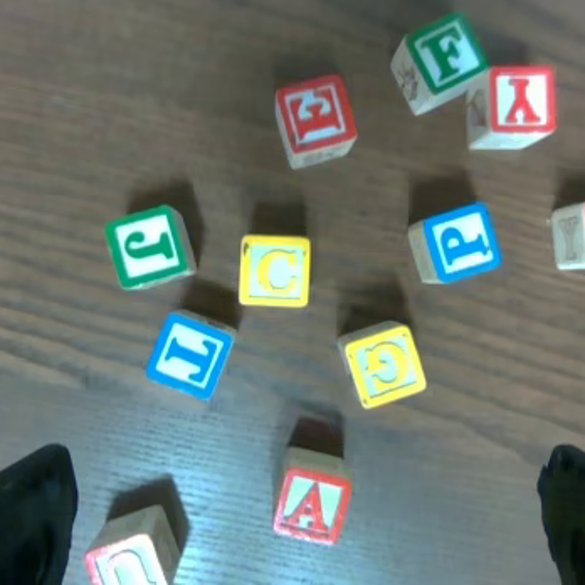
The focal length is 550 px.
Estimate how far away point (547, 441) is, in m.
0.276
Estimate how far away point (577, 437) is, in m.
0.276
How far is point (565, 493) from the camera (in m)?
0.085
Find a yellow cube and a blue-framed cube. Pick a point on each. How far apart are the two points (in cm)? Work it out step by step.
Yellow cube: at (380, 357), depth ~ 23.9 cm
Blue-framed cube: at (453, 239), depth ~ 24.2 cm
Offset across the image ~ 6.1 cm
Depth offset = 24.2 - 23.9 = 0.3 cm
Straight-line distance = sqrt(offset across the image**2 + depth offset**2) = sqrt(6.1**2 + 0.3**2) = 6.1 cm
